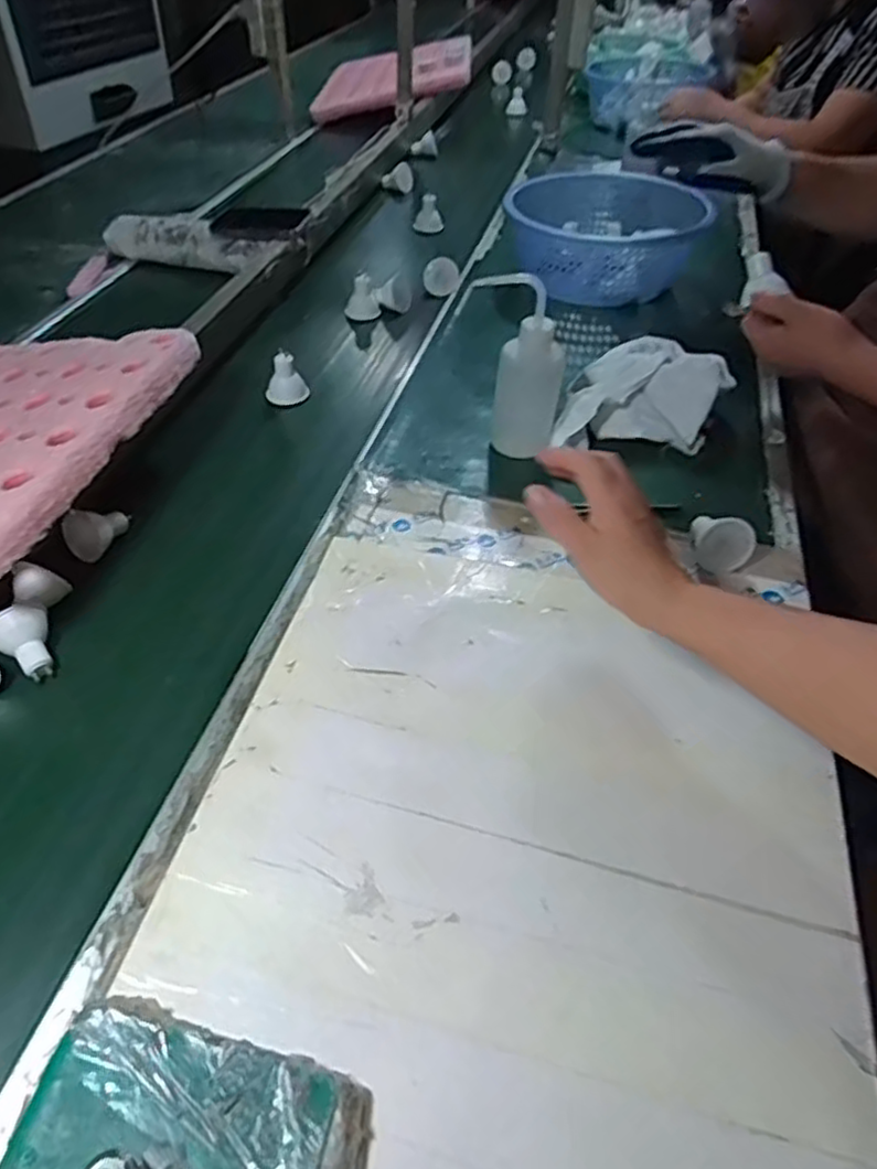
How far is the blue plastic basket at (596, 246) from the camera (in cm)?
103.5
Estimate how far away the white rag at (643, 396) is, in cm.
75.5
